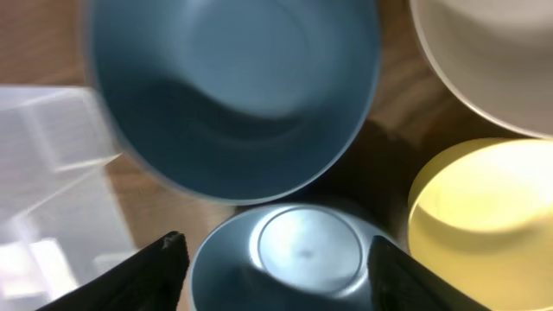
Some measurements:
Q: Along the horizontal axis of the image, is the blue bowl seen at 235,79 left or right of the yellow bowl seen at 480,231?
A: left
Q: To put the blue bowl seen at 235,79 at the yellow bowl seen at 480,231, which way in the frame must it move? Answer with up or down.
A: down
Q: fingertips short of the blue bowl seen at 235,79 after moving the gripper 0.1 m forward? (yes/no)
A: yes
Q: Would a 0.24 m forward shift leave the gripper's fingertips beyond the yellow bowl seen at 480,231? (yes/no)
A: yes
